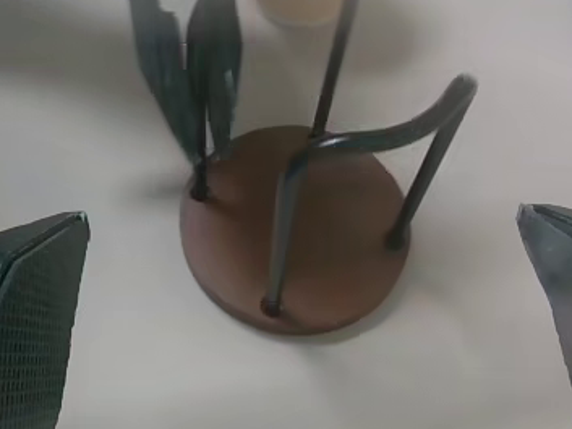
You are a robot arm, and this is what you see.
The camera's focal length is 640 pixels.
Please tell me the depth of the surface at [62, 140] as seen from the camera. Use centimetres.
30.2 centimetres

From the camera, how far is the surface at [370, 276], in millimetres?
275 millimetres

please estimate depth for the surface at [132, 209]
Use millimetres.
286 millimetres

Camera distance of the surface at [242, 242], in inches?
11.0 inches

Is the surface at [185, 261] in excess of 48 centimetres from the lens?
no

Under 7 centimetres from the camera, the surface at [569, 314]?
no

